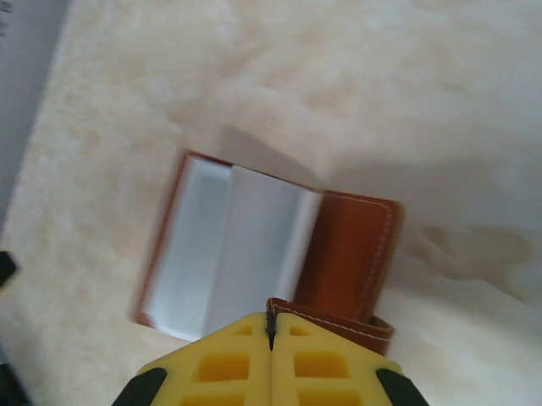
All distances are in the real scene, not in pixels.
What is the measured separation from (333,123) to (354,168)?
31mm

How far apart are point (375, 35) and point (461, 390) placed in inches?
6.94

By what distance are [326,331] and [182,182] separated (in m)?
0.127

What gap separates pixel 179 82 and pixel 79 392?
28.1 cm

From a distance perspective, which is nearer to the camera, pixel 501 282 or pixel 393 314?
pixel 501 282

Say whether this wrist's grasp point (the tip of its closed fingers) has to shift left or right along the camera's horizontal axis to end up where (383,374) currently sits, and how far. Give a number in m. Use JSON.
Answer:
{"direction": "right", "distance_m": 0.020}

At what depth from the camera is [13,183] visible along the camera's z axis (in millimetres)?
512

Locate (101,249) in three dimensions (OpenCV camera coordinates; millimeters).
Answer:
(-155, 39, 301)

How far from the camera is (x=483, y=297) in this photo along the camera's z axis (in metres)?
0.136

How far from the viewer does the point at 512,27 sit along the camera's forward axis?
0.472 ft

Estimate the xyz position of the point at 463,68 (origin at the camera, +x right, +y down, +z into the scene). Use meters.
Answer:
(0.089, -0.064, 0.153)

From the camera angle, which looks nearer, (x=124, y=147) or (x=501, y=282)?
(x=501, y=282)

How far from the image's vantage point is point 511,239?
5.25 inches

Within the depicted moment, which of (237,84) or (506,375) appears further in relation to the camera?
(237,84)

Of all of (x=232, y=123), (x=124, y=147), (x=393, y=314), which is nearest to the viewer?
(x=393, y=314)

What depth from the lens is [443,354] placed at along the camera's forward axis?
0.141 meters

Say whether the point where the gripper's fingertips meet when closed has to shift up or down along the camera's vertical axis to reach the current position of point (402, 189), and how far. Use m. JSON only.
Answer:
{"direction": "up", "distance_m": 0.044}

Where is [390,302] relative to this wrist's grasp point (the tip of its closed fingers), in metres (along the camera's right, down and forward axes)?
(0.056, 0.010, 0.063)

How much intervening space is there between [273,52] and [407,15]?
0.279 ft

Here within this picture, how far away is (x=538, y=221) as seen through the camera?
12.9 cm

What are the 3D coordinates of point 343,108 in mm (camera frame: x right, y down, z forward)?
(40, -54, 185)

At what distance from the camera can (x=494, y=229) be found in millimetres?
137

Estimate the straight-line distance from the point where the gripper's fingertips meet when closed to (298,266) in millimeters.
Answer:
50

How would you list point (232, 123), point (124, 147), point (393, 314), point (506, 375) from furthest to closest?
point (124, 147), point (232, 123), point (393, 314), point (506, 375)

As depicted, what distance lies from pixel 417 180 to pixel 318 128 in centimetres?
6.4

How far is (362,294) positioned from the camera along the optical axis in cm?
11.7

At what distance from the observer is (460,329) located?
0.139 metres
